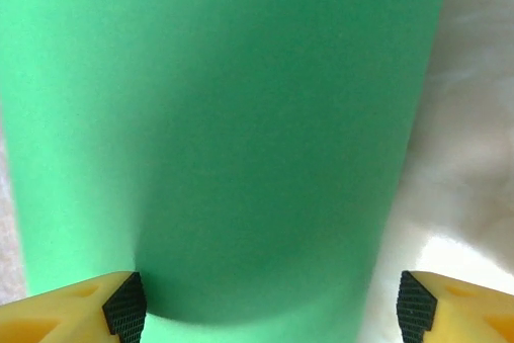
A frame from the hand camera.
axial distance tip to the green paper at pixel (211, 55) ... 0.007 m.
lateral and vertical fingertip move to the green paper ... Left by 0.011 m, then up by 0.054 m.
